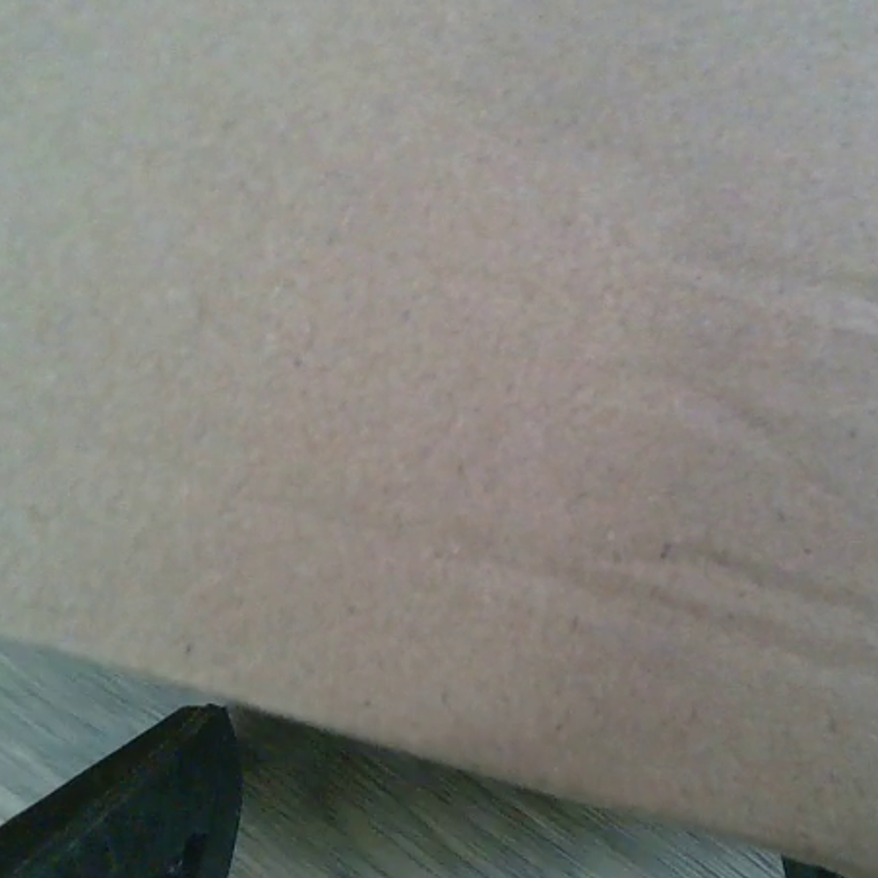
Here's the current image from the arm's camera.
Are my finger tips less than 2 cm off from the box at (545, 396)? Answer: No
